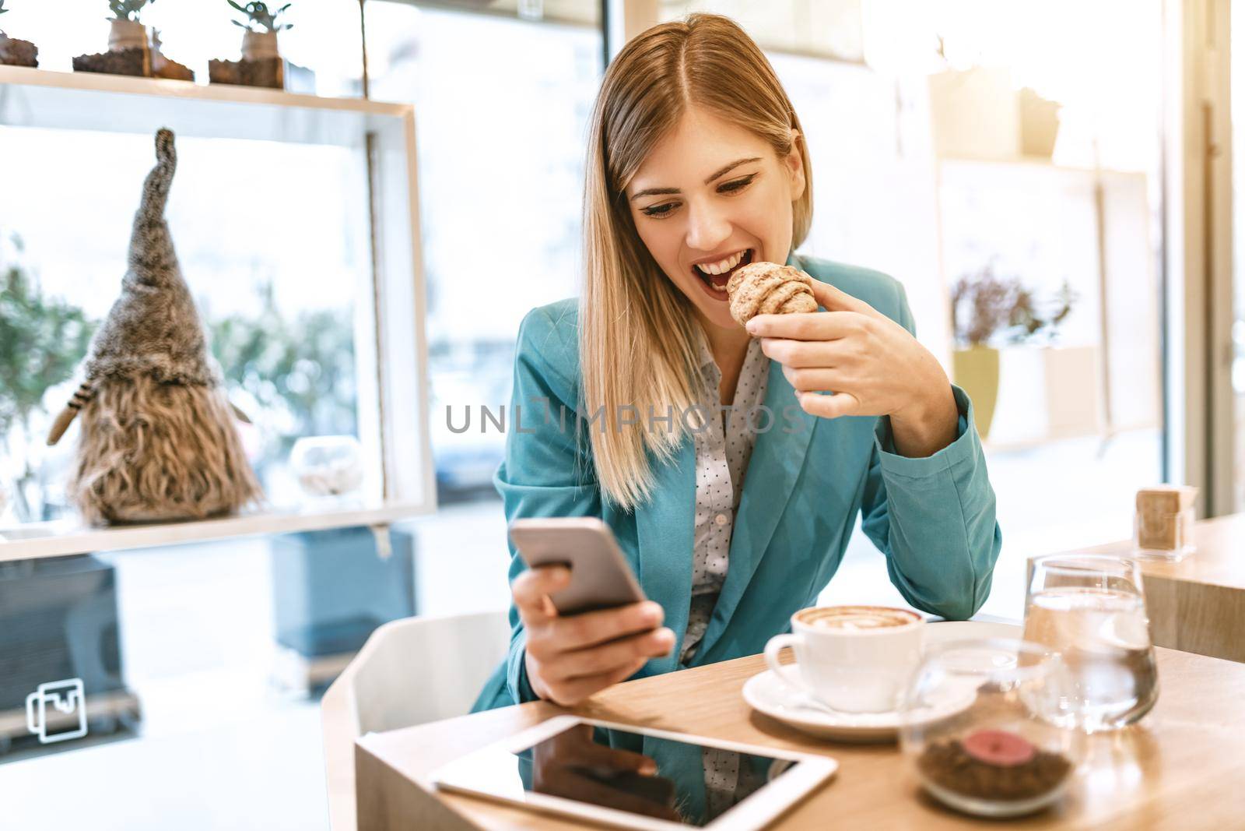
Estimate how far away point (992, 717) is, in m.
0.56
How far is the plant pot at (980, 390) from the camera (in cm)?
243.9
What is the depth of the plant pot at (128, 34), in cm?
143.7
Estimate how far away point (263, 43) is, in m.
1.56
